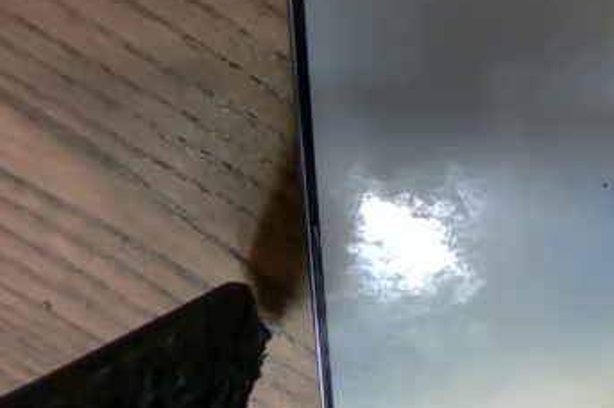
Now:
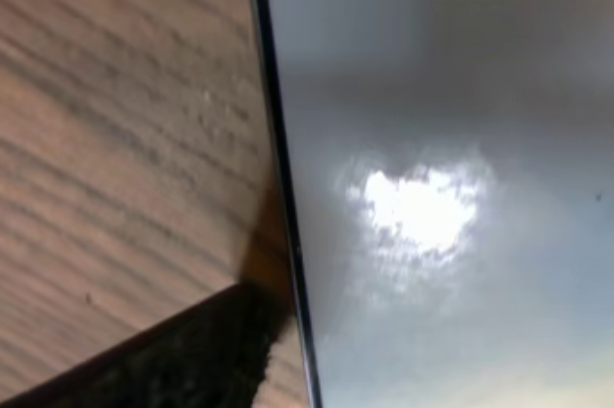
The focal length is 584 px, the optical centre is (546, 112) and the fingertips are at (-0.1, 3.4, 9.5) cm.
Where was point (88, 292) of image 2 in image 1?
[46, 298]
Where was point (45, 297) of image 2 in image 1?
[4, 304]
